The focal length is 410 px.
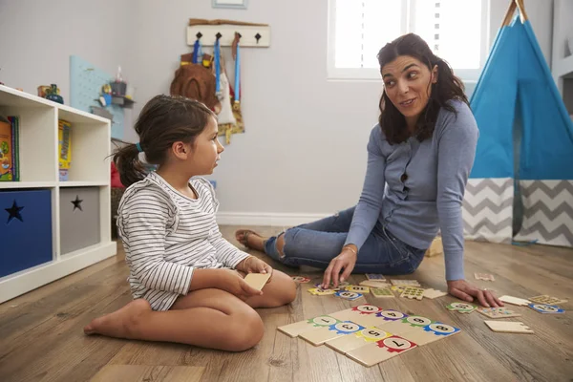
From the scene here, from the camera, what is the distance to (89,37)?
2.36 metres

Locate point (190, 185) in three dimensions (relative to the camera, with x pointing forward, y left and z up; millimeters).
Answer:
(1130, 267, 15)

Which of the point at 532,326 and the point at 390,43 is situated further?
the point at 390,43

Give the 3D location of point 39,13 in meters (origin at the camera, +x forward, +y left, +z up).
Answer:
(1.84, 1.12, 0.80)

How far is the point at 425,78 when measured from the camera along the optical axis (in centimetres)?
134

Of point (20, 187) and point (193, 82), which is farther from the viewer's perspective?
point (193, 82)

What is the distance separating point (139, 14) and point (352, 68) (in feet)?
5.47

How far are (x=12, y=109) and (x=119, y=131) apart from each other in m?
1.42

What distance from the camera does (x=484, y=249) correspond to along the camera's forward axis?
223cm

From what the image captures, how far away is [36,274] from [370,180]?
1.22 meters

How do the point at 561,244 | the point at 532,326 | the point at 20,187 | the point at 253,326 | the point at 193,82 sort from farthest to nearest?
the point at 193,82 → the point at 561,244 → the point at 20,187 → the point at 532,326 → the point at 253,326

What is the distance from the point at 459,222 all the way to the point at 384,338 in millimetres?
546

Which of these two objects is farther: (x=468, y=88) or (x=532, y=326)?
(x=468, y=88)

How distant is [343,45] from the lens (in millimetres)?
3191

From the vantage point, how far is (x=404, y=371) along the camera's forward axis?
792 mm

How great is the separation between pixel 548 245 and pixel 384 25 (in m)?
1.99

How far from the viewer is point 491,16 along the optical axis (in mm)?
3076

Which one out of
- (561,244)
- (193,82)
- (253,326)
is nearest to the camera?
(253,326)

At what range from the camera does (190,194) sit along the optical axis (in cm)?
108

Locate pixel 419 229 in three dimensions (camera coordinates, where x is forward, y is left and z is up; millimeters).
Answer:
(1466, -481, -140)

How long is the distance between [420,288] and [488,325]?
32cm

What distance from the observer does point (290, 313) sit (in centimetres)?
113

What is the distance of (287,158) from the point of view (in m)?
3.16
